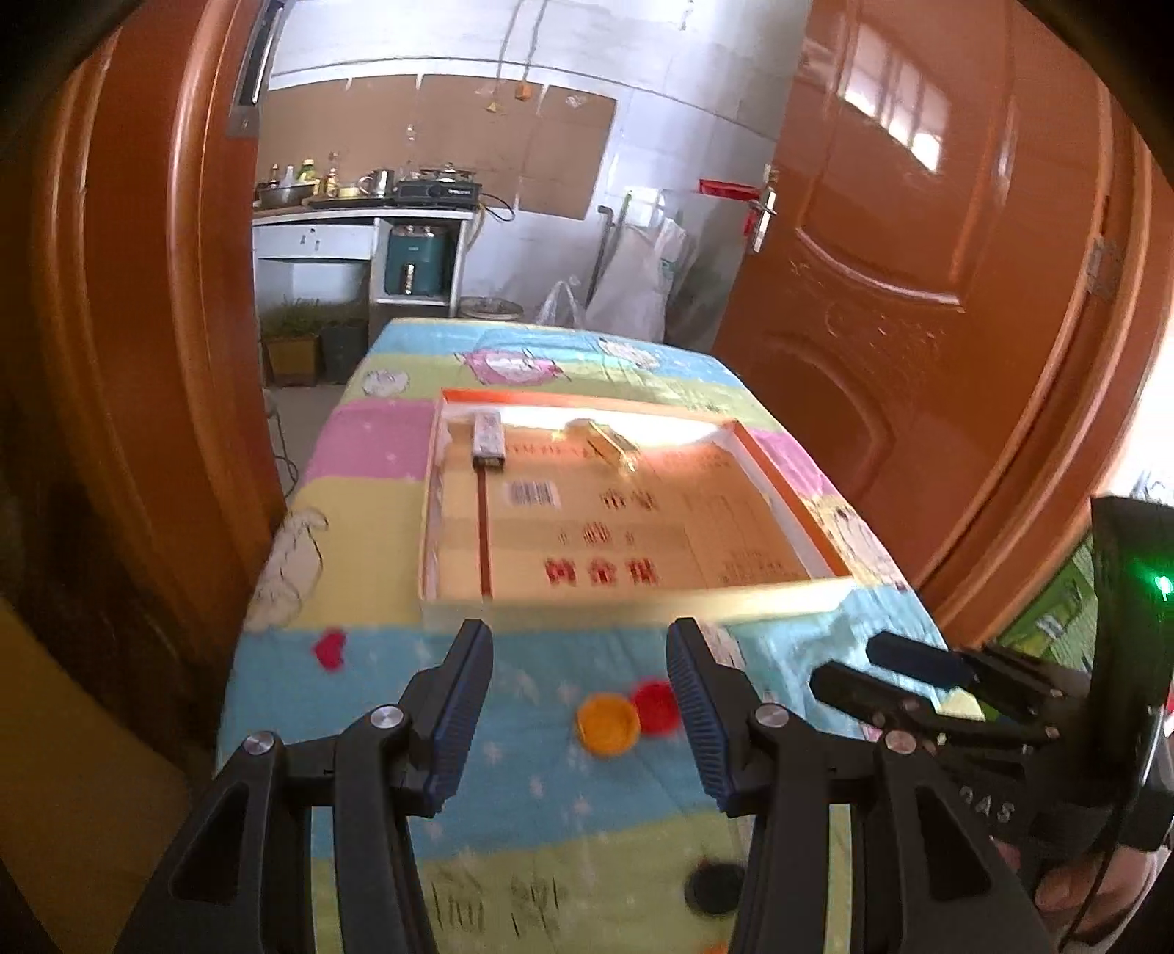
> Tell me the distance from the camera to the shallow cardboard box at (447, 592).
252 millimetres
